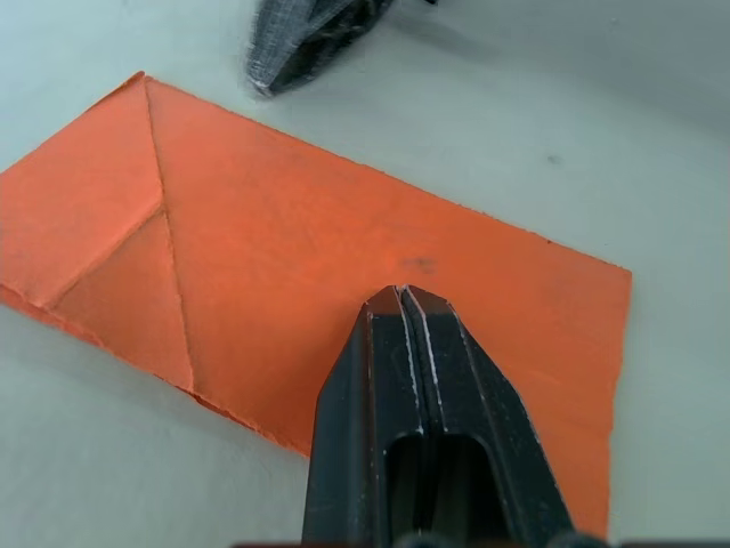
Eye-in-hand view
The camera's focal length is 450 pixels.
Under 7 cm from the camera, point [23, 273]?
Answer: No
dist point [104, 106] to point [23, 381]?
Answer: 8.1 cm
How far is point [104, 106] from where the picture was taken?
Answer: 12.9 cm
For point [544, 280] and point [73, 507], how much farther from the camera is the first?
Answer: 2.9 cm
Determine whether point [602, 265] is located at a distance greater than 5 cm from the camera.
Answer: Yes
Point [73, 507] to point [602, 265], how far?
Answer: 12.6 cm
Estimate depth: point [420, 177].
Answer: 12.2 cm
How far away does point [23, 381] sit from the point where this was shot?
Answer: 8.9 cm
